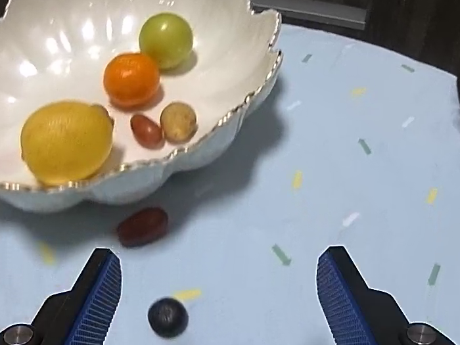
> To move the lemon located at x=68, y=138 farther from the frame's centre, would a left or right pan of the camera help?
right
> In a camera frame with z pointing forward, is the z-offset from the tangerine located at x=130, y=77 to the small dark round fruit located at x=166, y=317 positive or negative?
negative
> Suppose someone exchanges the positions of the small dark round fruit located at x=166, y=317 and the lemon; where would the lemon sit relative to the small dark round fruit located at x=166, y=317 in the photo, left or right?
right
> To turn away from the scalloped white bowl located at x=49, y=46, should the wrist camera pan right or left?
right
